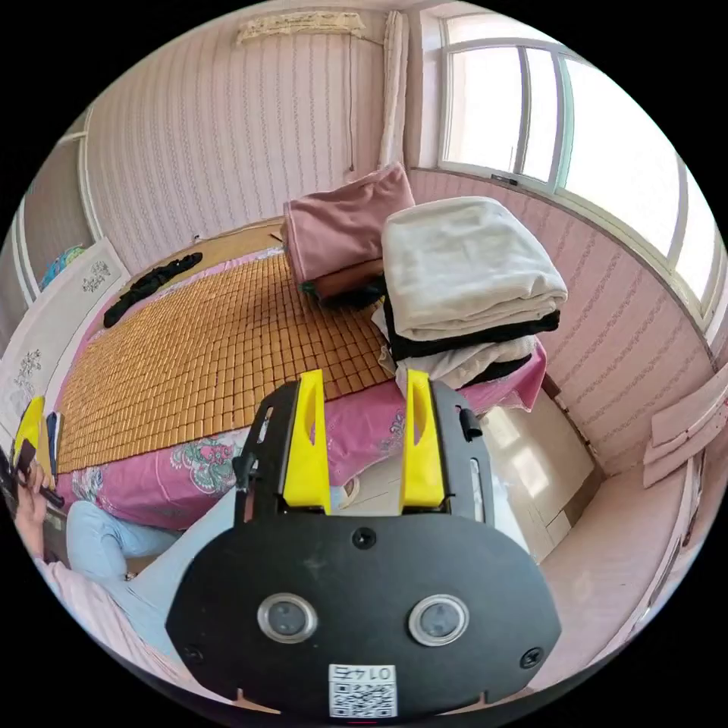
sensor-to-surface at (x=421, y=312) distance	21 centimetres
foreground pick, the surface at (x=472, y=309) vs the surface at (x=211, y=242)	The surface at (x=472, y=309)
the surface at (x=365, y=238) minus the surface at (x=502, y=324) depth	13 centimetres
estimated depth of the surface at (x=201, y=222)	102 centimetres
3D distance between the surface at (x=211, y=242) and the surface at (x=365, y=238)	137 centimetres
